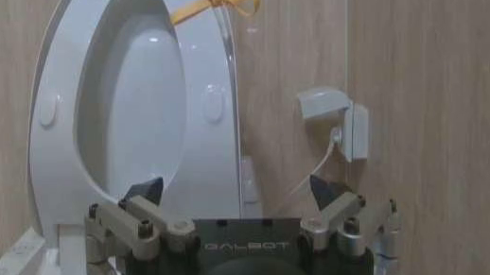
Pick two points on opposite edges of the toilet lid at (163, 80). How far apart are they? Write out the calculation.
Actual span ≈ 37.3 cm
Edges: (33, 87), (234, 77)
Apparent span = sqrt((234 - 33)^2 + (87 - 77)^2) = 201 px
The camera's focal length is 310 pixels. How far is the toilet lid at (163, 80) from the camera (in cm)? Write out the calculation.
Distance = focal length * actual span / apparent span = 310 * 37.3 / 201 = 57.5 cm
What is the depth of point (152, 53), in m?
0.613
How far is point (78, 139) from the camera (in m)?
0.553
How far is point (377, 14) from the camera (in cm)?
64.0
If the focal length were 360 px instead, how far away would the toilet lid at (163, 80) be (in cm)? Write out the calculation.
Distance = focal length * actual span / apparent span = 360 * 37.3 / 201 = 66.8 cm
